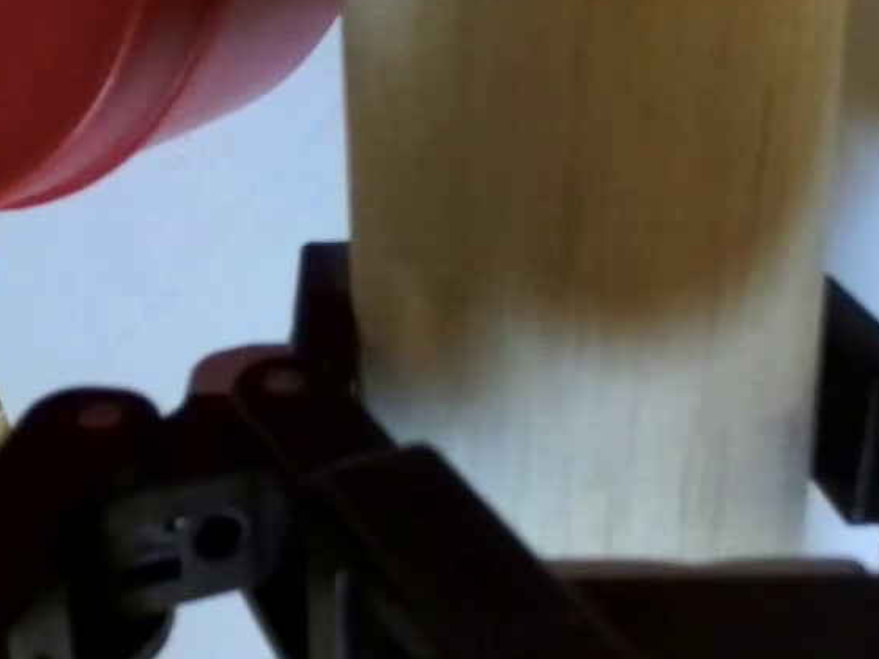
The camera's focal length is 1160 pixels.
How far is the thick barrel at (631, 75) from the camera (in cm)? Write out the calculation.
Actual span ≈ 5.1 cm
Edges: (347, 75), (841, 75)
Apparent span = 841 − 347 = 494 px
Depth = focal length × actual span ÷ apparent span = 1160 × 5.1 ÷ 494 = 12.0 cm
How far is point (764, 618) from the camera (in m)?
0.090
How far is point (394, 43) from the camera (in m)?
0.120
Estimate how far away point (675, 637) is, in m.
0.088
